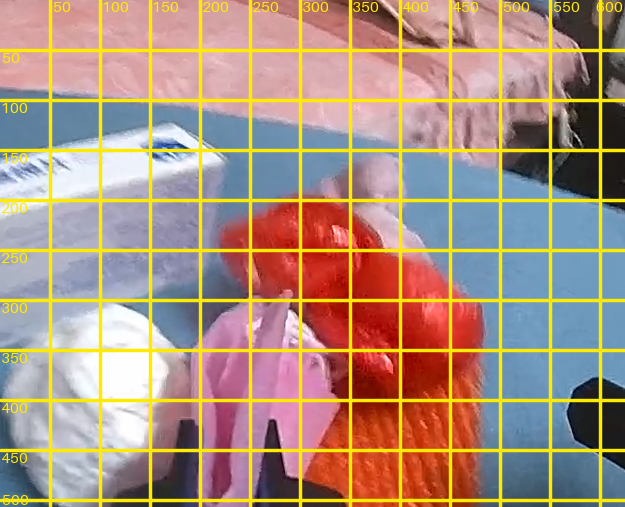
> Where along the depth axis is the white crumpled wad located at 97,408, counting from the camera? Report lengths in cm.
About 13.0 cm from the camera.
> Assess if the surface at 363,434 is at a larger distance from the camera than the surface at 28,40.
No.
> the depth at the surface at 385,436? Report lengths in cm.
Depth: 18.0 cm.
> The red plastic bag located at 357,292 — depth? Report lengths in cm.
Approximately 17.8 cm.
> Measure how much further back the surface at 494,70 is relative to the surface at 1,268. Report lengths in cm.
Just about 92.2 cm.
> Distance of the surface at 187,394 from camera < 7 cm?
No.
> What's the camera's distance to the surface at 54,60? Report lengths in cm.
It's about 53.7 cm away.
